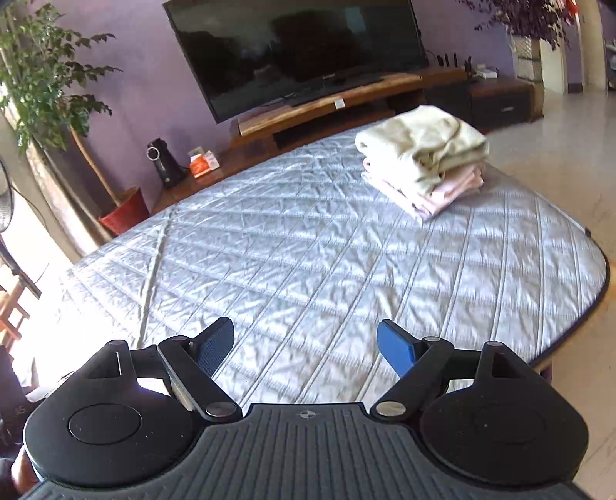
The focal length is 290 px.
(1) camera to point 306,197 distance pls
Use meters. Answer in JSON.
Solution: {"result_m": 0.511}
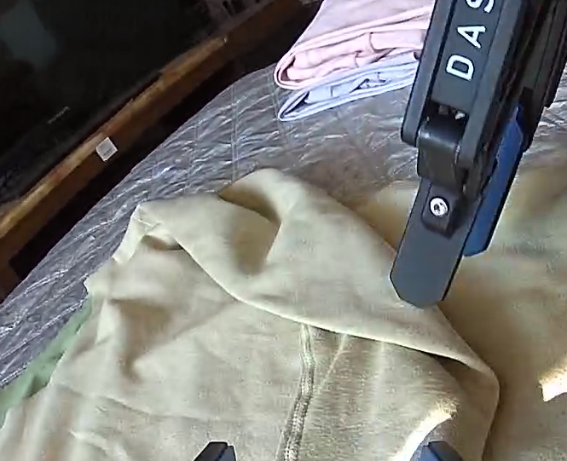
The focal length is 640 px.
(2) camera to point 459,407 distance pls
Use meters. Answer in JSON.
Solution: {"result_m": 0.184}
